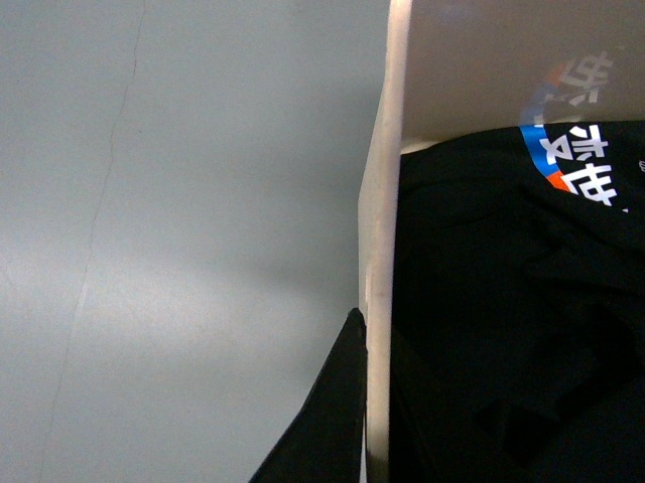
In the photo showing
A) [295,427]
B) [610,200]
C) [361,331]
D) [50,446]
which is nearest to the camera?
[295,427]

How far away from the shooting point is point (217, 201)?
13.31 inches

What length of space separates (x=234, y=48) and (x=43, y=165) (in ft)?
0.635

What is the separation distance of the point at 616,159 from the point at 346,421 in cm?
26.5

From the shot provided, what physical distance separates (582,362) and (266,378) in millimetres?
218

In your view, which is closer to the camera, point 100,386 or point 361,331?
point 361,331

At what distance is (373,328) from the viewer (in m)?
0.076

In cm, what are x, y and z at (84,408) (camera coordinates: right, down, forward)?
(-18.9, 12.8, 31.6)

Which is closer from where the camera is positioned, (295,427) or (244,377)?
(295,427)

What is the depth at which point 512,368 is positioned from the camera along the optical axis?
236 mm

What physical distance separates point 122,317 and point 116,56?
230 mm

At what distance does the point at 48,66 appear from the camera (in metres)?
0.355

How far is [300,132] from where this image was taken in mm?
345

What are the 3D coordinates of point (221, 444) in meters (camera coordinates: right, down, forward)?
(-0.079, 0.154, 0.312)

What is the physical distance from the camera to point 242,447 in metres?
0.312

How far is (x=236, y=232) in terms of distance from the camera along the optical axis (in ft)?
1.098

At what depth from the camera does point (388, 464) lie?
0.239 feet

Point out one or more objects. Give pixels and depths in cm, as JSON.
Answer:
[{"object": "black garment", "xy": [504, 322], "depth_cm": 24.1}, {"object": "grey floor", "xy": [152, 252], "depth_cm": 33.3}]
